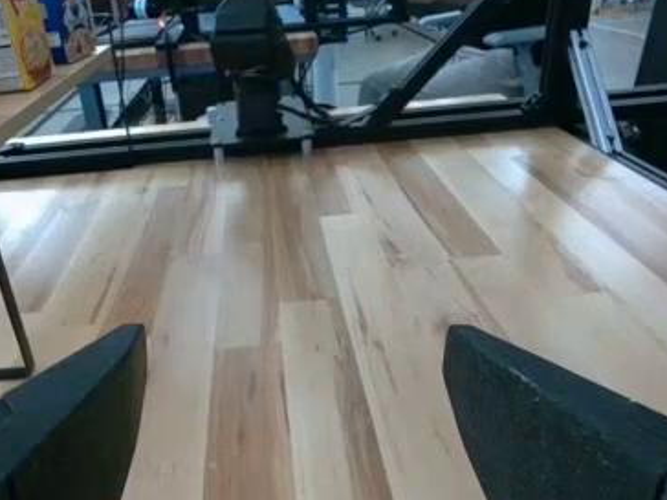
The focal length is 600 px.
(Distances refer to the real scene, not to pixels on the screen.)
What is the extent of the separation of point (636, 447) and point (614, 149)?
2.253 feet

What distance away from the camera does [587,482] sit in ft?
0.239

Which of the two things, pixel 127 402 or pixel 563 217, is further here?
pixel 563 217

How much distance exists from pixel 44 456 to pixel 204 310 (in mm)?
367

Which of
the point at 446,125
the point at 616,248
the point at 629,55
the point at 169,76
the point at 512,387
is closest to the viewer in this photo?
the point at 512,387

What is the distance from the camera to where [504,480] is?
91mm

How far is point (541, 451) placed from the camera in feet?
0.266

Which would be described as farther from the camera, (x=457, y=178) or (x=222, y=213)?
(x=457, y=178)

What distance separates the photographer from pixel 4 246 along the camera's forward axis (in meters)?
0.528

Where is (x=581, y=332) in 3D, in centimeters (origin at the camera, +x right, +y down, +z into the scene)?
(15.2, 5.1, 39.3)

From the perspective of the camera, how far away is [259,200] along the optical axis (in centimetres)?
60.3

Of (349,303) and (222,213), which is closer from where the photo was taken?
(349,303)

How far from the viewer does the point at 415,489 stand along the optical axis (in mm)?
283

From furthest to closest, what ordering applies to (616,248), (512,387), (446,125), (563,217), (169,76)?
(169,76) → (446,125) → (563,217) → (616,248) → (512,387)

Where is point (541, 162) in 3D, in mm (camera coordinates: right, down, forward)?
(219, -94, 672)

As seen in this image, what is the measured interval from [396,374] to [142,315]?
18.6cm

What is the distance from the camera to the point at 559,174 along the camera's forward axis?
63.6 centimetres

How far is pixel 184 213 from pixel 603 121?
47.4 centimetres

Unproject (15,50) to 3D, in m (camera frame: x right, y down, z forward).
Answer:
(-0.240, -0.151, 0.417)

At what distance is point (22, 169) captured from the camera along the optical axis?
71.3cm

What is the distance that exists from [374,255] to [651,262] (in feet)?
0.656

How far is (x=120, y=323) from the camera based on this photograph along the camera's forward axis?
409mm

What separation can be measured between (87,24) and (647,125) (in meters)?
0.677
